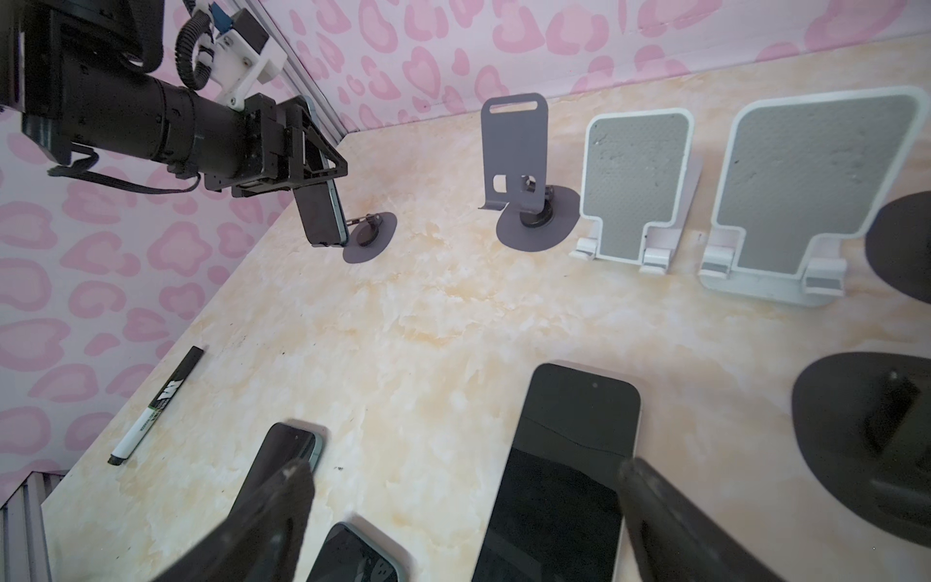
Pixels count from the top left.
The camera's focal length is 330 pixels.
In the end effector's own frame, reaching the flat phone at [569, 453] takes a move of 6.5 cm to the right, 8.5 cm down and 7.7 cm forward.
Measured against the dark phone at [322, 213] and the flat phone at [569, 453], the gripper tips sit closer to the flat phone.
